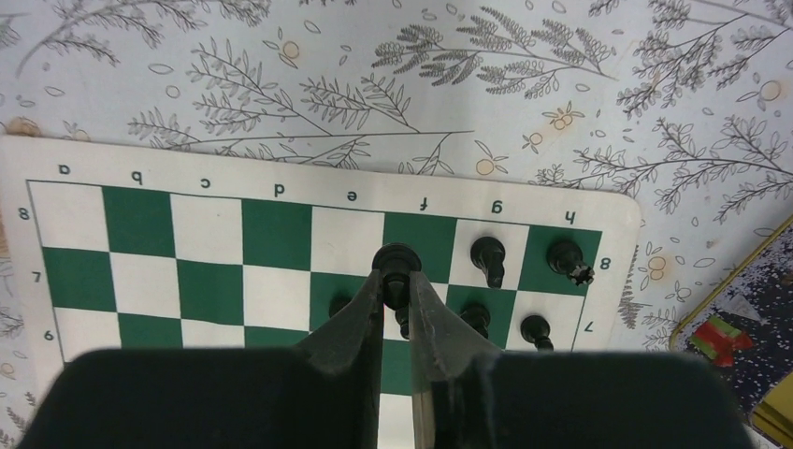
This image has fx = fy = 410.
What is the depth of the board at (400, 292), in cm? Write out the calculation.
True span ~ 33.3 cm
Opposite edges: (13, 262), (615, 309)
Apparent span = sqrt((615 - 13)**2 + (309 - 262)**2) = 604 px
Distance = focal length * true span / apparent span = 410 * 33.3 / 604 = 22.6 cm
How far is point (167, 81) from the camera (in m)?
0.193
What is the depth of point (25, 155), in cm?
20.4
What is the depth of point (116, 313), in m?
0.229
